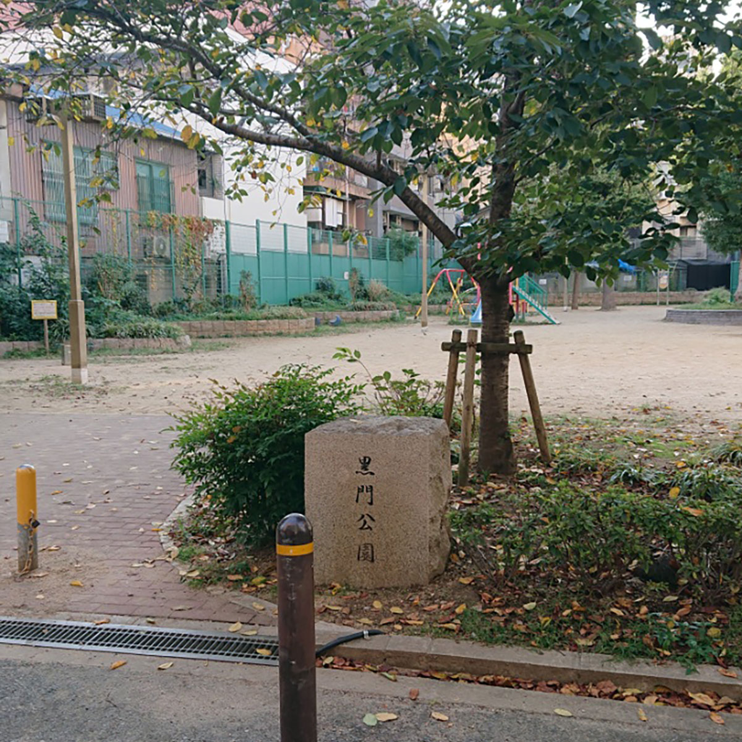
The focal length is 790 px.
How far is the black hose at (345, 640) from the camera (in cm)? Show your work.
Opposite edges: (315, 654), (380, 630)
Actual size ≈ 36.5 cm
Apparent size = √((380 − 315)² + (654 − 630)²) = 69 px
Distance from the camera = focal length × actual size / apparent size = 790 × 36.5 / 69 = 417.9 cm
